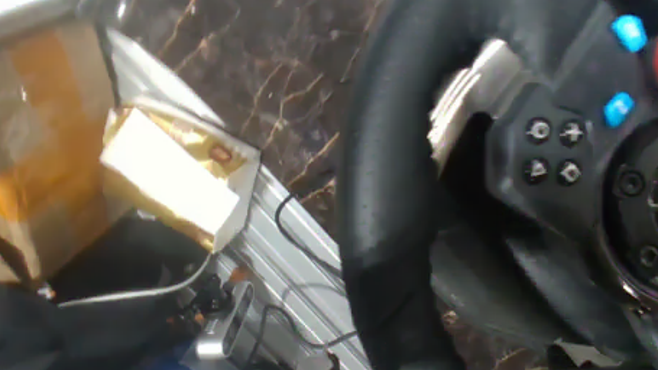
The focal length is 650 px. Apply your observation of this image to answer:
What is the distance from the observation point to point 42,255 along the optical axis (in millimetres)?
540

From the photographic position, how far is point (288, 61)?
19.66 inches

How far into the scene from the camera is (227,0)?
1.641 ft

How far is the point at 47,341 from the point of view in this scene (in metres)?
0.561

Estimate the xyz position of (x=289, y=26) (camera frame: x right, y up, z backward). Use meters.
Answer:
(-0.029, 0.116, -0.486)

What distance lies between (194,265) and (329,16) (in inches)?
9.49

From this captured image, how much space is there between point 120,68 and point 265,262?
0.213m

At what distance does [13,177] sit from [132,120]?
0.321 ft

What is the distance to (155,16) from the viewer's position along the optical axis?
21.11 inches

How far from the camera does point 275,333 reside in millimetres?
640

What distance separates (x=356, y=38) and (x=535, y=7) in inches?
10.23

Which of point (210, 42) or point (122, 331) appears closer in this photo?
point (210, 42)

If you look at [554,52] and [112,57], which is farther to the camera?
[112,57]

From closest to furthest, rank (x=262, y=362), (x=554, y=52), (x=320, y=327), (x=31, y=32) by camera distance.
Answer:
(x=554, y=52) < (x=31, y=32) < (x=320, y=327) < (x=262, y=362)

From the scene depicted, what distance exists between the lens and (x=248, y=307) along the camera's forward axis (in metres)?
0.629

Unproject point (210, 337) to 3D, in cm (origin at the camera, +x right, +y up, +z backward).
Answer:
(-10.5, -13.5, -57.4)

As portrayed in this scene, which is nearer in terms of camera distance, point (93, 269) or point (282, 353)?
point (93, 269)

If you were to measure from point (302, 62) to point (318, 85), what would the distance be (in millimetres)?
21

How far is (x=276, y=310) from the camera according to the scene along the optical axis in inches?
24.63

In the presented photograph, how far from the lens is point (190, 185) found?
520 mm

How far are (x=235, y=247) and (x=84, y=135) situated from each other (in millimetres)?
171

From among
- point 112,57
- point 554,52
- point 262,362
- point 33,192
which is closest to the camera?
point 554,52

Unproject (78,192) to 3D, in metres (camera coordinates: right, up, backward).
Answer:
(-0.211, -0.007, -0.554)
